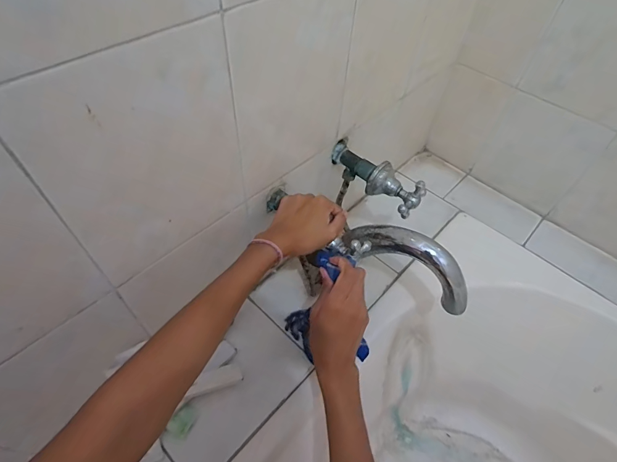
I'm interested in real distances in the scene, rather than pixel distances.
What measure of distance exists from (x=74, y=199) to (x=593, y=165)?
0.879 metres

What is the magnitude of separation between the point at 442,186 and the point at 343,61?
0.503m

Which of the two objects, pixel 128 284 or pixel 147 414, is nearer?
pixel 147 414

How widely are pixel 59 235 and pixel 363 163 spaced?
44.2 centimetres

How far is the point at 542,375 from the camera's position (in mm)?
932

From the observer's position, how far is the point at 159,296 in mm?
495

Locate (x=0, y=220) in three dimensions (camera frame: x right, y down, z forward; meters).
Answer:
(-0.243, -0.009, 0.286)

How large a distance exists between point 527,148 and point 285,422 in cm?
74.5

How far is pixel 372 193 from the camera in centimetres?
60.9

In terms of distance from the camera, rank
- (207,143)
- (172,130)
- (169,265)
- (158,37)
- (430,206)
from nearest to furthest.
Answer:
(158,37)
(172,130)
(207,143)
(169,265)
(430,206)

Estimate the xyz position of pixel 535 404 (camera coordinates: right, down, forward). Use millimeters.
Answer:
(581, 445, 927)

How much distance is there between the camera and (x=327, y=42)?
1.513 ft

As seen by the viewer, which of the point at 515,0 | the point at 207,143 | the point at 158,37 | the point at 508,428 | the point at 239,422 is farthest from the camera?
the point at 508,428

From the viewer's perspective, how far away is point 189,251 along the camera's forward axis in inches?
19.13

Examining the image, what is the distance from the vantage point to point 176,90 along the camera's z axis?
338 millimetres

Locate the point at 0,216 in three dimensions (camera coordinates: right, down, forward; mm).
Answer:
(-242, -11, 284)

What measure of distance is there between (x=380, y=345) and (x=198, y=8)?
0.600 m

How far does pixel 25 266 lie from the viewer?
32.7 cm

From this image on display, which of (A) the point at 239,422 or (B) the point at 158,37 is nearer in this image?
(B) the point at 158,37

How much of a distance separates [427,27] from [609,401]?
0.907 m

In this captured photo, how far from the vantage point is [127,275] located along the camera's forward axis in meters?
0.428

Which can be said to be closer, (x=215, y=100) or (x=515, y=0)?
(x=215, y=100)

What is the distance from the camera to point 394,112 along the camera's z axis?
71.9cm
